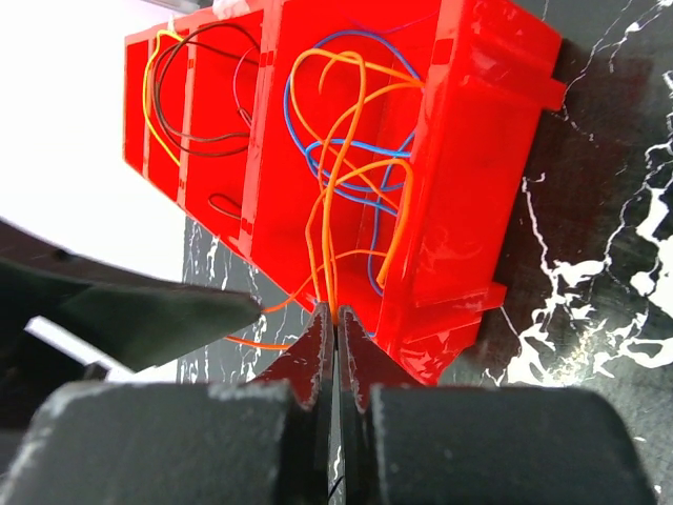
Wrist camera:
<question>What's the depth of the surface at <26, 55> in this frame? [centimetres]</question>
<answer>46.2 centimetres</answer>
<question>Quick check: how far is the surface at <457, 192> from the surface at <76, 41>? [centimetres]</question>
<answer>54.0 centimetres</answer>
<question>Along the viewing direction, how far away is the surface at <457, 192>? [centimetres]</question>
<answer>15.0 centimetres</answer>
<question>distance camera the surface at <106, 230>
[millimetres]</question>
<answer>568 millimetres</answer>
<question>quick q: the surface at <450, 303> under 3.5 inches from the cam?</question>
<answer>no</answer>
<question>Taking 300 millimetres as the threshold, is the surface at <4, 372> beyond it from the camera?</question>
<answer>no</answer>
